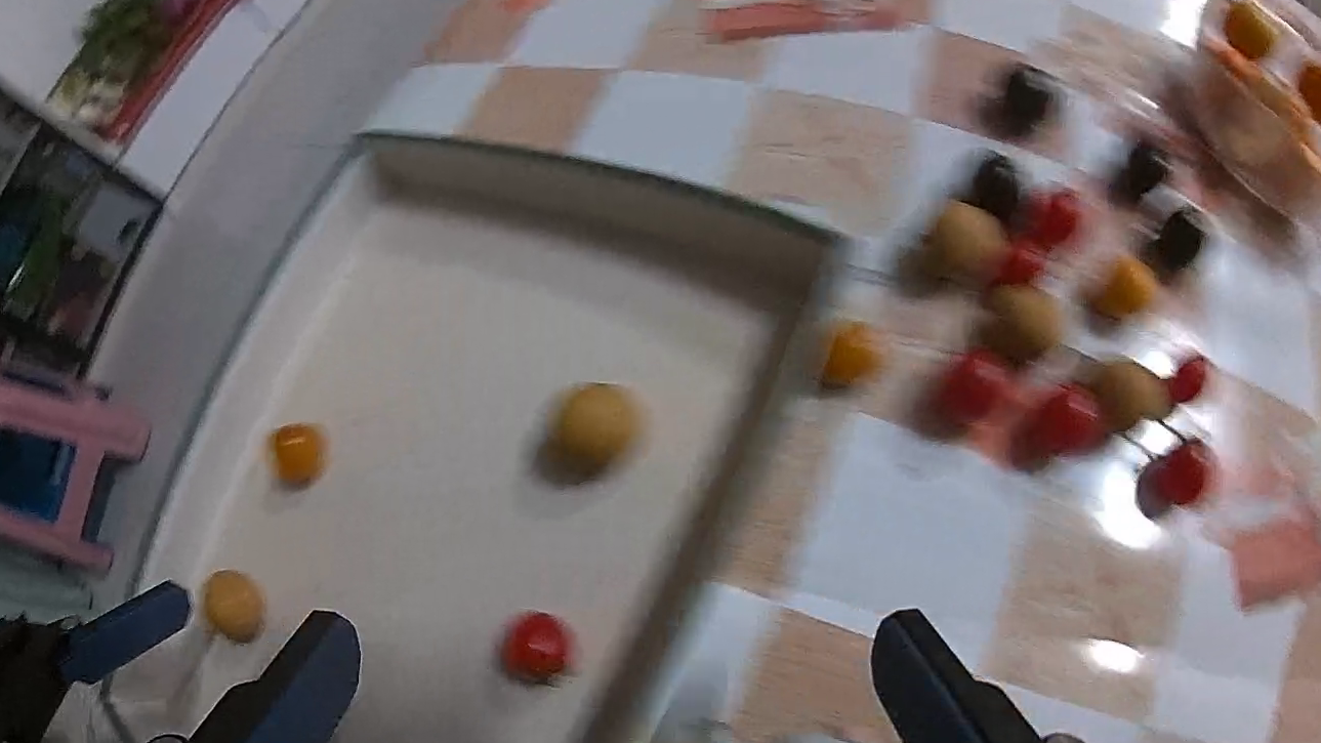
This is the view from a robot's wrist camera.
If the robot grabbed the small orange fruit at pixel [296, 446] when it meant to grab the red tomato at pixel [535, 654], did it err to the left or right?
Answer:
Left.
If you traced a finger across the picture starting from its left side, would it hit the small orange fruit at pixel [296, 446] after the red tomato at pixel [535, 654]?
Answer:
No.
